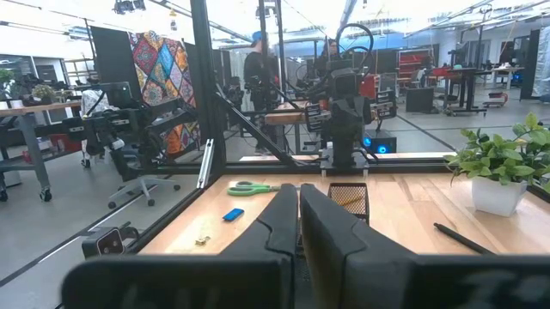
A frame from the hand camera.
Estimate how far from the lens pixel [192, 21] is. Give it in m. Approx. 0.71 metres
What depth would a depth sensor at the camera report for pixel [485, 14] in m? Approx. 4.10 metres
Which is at less depth: pixel [402, 26] or pixel [366, 119]? Pixel [366, 119]
Given 10 metres, is pixel [338, 13] nearer the camera than that? Yes
